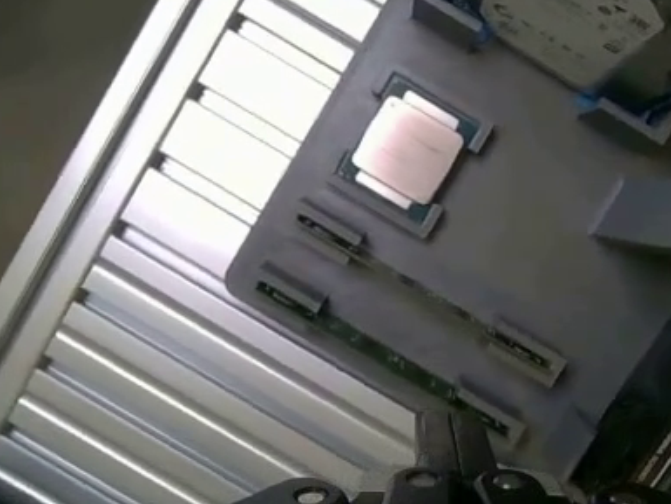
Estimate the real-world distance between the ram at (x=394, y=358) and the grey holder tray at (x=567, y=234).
About 10.3 centimetres

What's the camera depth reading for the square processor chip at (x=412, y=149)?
About 31.5 centimetres

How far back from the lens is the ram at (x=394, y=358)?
About 33.6 centimetres

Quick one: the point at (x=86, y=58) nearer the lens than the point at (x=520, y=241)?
Nope

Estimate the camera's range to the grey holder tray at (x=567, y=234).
About 32.4 centimetres

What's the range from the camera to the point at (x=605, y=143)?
About 31.9 centimetres

